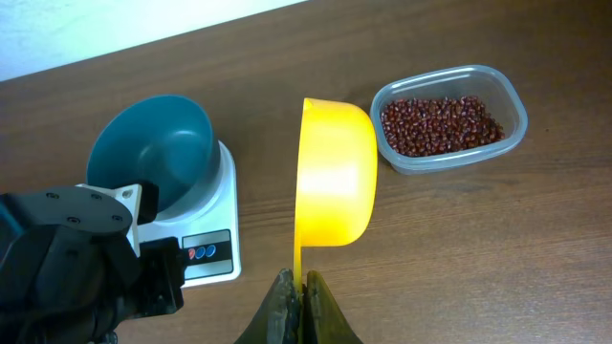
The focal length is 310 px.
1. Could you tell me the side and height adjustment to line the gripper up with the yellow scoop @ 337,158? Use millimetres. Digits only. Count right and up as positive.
(+11, +33)
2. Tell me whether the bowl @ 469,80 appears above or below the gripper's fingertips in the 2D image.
above
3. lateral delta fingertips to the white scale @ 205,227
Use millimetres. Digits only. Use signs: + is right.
-131
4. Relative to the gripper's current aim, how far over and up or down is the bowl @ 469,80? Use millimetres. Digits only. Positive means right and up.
(+201, +15)
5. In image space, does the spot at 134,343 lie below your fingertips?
yes
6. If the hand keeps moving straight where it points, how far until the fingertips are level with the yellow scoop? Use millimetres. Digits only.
22
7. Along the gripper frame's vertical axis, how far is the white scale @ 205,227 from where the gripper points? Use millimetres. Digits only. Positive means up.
-166
